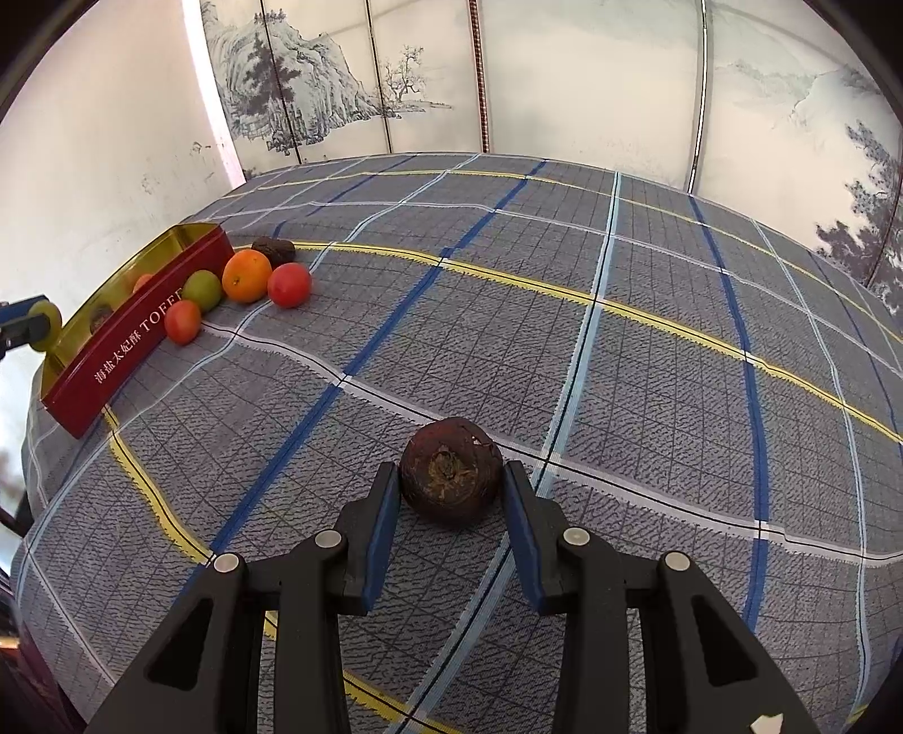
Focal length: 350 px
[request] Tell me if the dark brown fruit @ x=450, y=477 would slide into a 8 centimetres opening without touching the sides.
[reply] yep
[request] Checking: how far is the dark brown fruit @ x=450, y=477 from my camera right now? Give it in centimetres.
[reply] roughly 10.7 centimetres
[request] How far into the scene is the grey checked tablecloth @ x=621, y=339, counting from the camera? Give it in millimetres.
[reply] roughly 169 millimetres
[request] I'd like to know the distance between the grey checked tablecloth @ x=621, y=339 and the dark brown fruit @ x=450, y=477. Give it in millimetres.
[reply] roughly 123 millimetres
